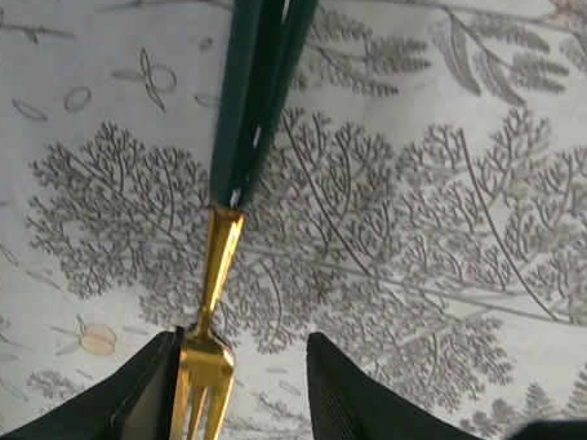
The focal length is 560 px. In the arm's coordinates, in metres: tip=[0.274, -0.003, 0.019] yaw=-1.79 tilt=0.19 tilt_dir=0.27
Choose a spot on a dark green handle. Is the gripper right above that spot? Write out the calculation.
Dark green handle: pixel (266, 29)
Spot straight below the gripper: (247, 308)
Error right in the image: about 0.004 m
Error up in the image: about 0.078 m
Image right, in the arm's axes = (cos(yaw), sin(yaw)) = (cos(-1.79), sin(-1.79)) = (-0.217, -0.976)
Image up, in the arm's axes = (-sin(yaw), cos(yaw)) = (0.976, -0.217)
Move = error right * image right + error up * image up = 0.004 * (-0.217, -0.976) + 0.078 * (0.976, -0.217) = (0.075, -0.021) m
Goal = tip + move = (0.274, -0.003) + (0.075, -0.021) = (0.349, -0.024) m
Length of the move = sqrt(0.075^2 + (-0.021)^2) = 0.078 m
Lined up (within 0.02 m)? 0.078 >= 0.02, so no
